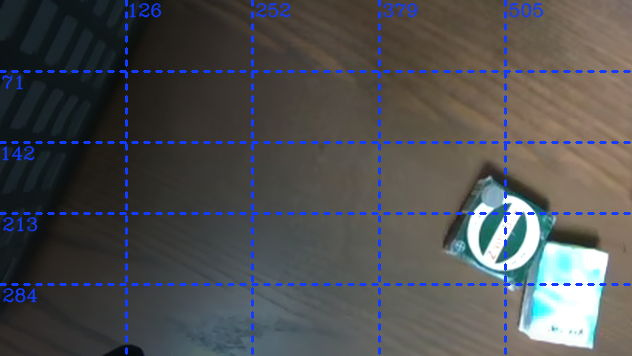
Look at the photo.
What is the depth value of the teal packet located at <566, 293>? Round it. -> 0.35 m
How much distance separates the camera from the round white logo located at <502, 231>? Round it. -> 0.36 m
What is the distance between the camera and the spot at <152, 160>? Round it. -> 0.39 m
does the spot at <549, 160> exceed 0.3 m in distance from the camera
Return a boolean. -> True
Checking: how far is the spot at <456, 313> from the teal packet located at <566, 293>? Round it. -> 0.08 m
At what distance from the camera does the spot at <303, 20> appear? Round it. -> 0.40 m
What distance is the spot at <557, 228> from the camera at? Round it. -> 0.38 m
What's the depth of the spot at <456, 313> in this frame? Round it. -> 0.38 m
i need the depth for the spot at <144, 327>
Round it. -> 0.39 m
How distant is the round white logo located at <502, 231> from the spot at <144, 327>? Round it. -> 0.28 m
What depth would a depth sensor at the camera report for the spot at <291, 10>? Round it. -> 0.40 m
